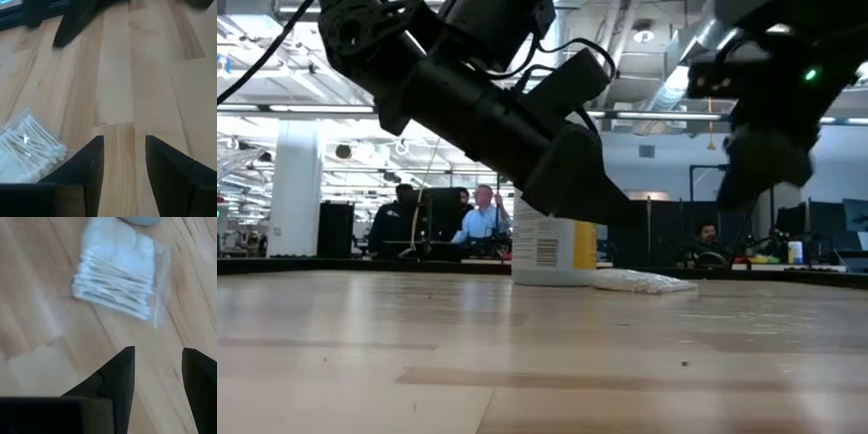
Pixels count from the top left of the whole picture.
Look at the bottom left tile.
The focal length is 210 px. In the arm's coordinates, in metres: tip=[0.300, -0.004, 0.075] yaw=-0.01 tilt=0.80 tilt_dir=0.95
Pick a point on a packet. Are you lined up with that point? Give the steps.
Packet: pixel (120, 273)
Going straight down, the gripper lands at: (99, 363)
Gap right in the image ≈ 0.009 m
Gap up in the image ≈ 0.083 m
Image right, in the arm's axes = (cos(yaw), sin(yaw)) = (cos(-0.01), sin(-0.01)) = (1.000, -0.010)
Image up, in the arm's axes = (-sin(yaw), cos(yaw)) = (0.010, 1.000)
Move = gap right × image right + gap up × image up = 0.009 × (1.000, -0.010) + 0.083 × (0.010, 1.000) = (0.010, 0.083) m
Goal = tip + move = (0.300, -0.004) + (0.010, 0.083) = (0.310, 0.079) m
Distance to move = √(0.010² + 0.083²) = 0.084 m
Lined up (within 0.02 m)? 0.084 ≥ 0.02, so no
